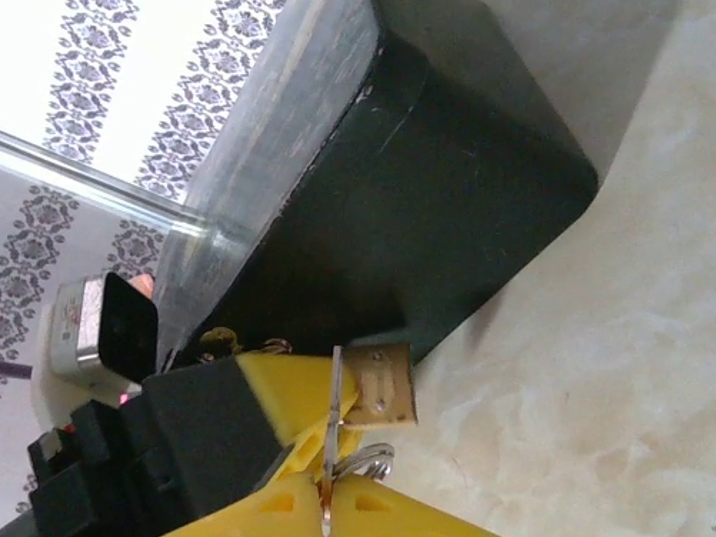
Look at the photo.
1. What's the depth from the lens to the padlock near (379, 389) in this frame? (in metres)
The padlock near (379, 389) sits about 0.199 metres away.
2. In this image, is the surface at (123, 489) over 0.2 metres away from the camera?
No
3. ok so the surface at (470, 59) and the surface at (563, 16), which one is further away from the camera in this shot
Farther: the surface at (563, 16)
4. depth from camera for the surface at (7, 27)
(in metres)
I'd say 0.606 metres.
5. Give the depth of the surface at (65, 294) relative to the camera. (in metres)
Approximately 0.217 metres.
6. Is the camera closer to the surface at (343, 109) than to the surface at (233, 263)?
Yes
